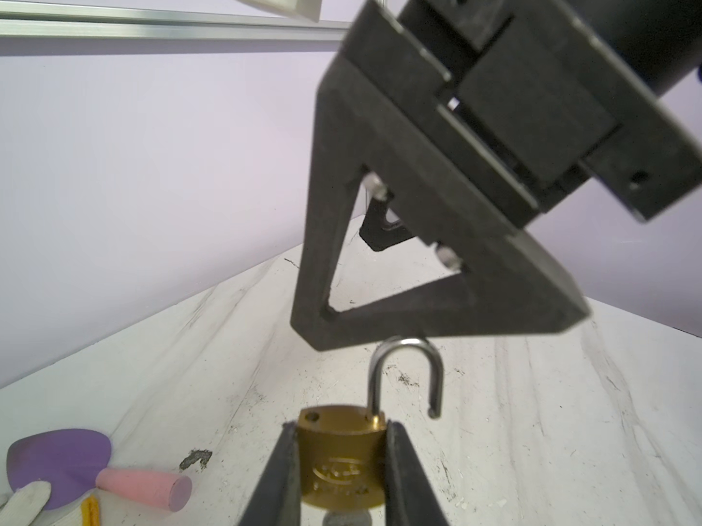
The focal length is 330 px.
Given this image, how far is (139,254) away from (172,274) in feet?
0.218

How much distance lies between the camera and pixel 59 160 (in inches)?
16.14

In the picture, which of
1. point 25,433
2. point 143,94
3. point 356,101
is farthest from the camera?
point 143,94

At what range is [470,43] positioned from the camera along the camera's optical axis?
0.063 meters

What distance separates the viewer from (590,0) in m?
0.068

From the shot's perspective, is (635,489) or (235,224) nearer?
(635,489)

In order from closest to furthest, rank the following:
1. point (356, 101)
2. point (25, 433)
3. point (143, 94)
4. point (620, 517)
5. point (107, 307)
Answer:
1. point (356, 101)
2. point (620, 517)
3. point (25, 433)
4. point (143, 94)
5. point (107, 307)

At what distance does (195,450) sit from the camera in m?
0.354

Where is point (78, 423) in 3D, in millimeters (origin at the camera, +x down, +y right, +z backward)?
(177, -321, -381)

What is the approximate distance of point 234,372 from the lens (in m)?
0.440

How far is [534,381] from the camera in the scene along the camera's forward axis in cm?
42.4

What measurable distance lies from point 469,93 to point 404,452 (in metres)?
0.077

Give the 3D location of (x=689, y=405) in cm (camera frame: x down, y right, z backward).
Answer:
(15.7, 39.9, -39.5)

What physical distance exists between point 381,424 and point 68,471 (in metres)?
0.412

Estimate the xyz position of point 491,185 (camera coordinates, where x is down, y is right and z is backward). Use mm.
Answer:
(-13, 25, -59)

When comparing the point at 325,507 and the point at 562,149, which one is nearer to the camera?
the point at 562,149

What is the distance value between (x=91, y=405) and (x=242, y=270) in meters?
0.327

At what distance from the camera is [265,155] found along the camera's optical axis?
2.052 feet

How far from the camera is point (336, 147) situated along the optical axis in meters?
0.068

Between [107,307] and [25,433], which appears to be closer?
[25,433]

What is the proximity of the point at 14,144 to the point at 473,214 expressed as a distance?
539 millimetres

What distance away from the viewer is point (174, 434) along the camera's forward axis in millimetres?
370

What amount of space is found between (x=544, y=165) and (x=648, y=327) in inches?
24.18
